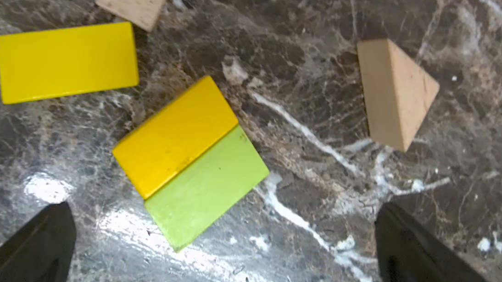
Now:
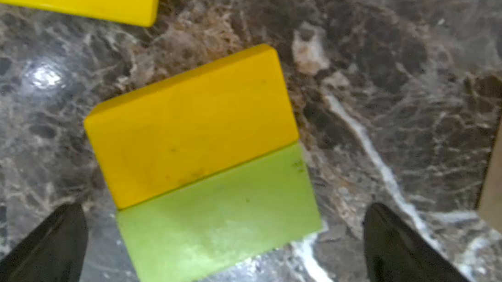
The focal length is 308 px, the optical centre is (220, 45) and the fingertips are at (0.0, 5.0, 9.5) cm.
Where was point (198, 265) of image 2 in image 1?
[201, 222]
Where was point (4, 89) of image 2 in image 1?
[57, 152]
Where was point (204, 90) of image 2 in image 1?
[177, 111]
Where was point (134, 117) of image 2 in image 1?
[141, 140]
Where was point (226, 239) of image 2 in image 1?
[213, 199]
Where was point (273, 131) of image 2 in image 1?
[222, 122]
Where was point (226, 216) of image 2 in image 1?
[210, 183]
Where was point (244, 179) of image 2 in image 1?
[214, 156]
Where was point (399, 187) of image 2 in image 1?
[316, 137]
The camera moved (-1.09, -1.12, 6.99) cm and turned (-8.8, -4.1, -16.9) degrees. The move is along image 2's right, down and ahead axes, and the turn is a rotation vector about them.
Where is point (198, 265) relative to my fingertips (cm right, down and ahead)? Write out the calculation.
In image 1: (201, 222)
Lens distortion: small
Corrected for the turn = (201, 222) rotated by (8.8, 4.1, 16.9) degrees = (183, 155)
Parallax in y = 155 − 265 = -110 px
Pixels from centre = 155 − 45 = 110 px
Depth = (focal length × move down − pixels from centre × move ahead) / parallax = (308 × (-1.12) − 110 × 6.99) / (-110) = (-344.96 − 768.9) / (-110) = -1113.86 / (-110) = 10.1 cm
Right of the camera ≈ -0.7 cm
Down from the camera ≈ 6.8 cm
Offset = (right, down, depth) − fingertips = (-0.7, 6.8, 10.1) − (0.0, 5.0, 9.5) = (-0.7, 1.8, 0.6) cm
Between the fingers? no
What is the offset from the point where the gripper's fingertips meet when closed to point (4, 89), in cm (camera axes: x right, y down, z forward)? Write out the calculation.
In image 1: (57, 152)
Lens distortion: small
Corrected for the turn = (57, 152) rotated by (8.8, 4.1, 16.9) degrees = (72, 54)
Parallax in x = 72 − 4 = 68 px
Pixels from centre = 72 − 220 = -148 px
Depth = (focal length × move right − pixels from centre × move ahead) / parallax = (308 × (-1.09) − (-148) × 6.99) / 68 = (-335.72 − (-1034.52)) / 68 = 698.8 / 68 = 10.3 cm
Right of the camera = (x − centre x) × depth / focal length = (4 − 220) × 10.3 / 308 = -7.2 cm
Down from the camera = (y − centre y) × depth / focal length = (89 − 45) × 10.3 / 308 = 1.5 cm
Offset = (right, down, depth) − fingertips = (-7.2, 1.5, 10.3) − (0.0, 5.0, 9.5) = (-7.2, -3.5, 0.8) cm
Between the fingers? no
